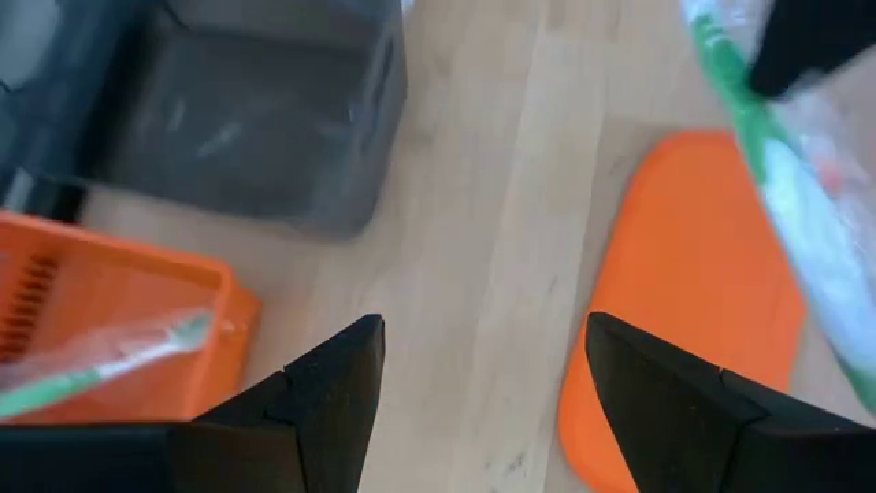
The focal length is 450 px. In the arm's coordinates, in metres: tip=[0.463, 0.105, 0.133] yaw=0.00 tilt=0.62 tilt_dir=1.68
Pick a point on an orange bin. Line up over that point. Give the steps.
Orange bin: at (86, 281)
Spot straight below the gripper: (480, 352)
Gap right in the image: about -0.228 m
Gap up in the image: about 0.040 m
Image right, in the arm's axes = (cos(yaw), sin(yaw)) = (cos(0.00), sin(0.00)) = (1.000, 0.000)
Image up, in the arm's axes = (-sin(yaw), cos(yaw)) = (0.000, 1.000)
Move = gap right * image right + gap up * image up = -0.228 * (1.000, 0.000) + 0.040 * (0.000, 1.000) = (-0.228, 0.040) m
Target = tip + move = (0.463, 0.105) + (-0.228, 0.040) = (0.235, 0.145) m
Length of the move = sqrt((-0.228)^2 + 0.040^2) = 0.231 m
Lined up before the move (within 0.02 m)? 0.231 >= 0.02, so no
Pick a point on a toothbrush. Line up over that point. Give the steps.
Toothbrush: at (44, 392)
Spot straight below the gripper: (480, 352)
Gap right in the image: about -0.205 m
Gap up in the image: about -0.020 m
Image right, in the arm's axes = (cos(yaw), sin(yaw)) = (cos(0.00), sin(0.00)) = (1.000, 0.000)
Image up, in the arm's axes = (-sin(yaw), cos(yaw)) = (0.000, 1.000)
Move = gap right * image right + gap up * image up = -0.205 * (1.000, 0.000) + (-0.020) * (0.000, 1.000) = (-0.205, -0.020) m
Target = tip + move = (0.463, 0.105) + (-0.205, -0.020) = (0.258, 0.085) m
Length of the move = sqrt((-0.205)^2 + (-0.020)^2) = 0.206 m
Lined up before the move (within 0.02 m)? 0.206 >= 0.02, so no
